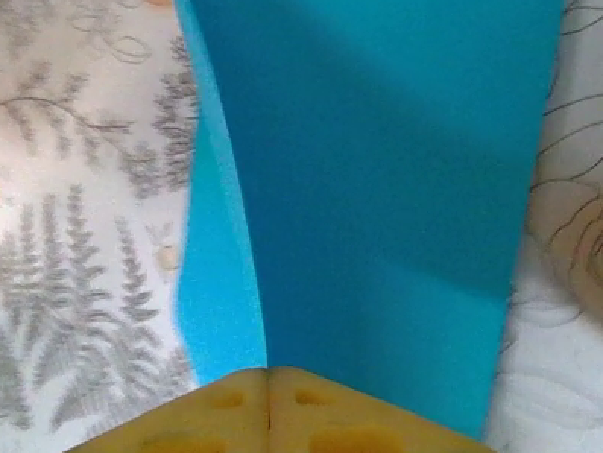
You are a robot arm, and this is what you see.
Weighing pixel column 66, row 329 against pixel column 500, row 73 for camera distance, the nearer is pixel column 500, row 73.
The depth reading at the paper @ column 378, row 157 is 11.7 cm.
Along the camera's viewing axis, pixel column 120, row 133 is 19.2 cm out.
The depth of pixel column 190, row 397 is 8.1 cm.
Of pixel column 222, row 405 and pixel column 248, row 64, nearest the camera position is pixel column 222, row 405.
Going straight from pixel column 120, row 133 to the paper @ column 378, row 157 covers 10.8 cm.
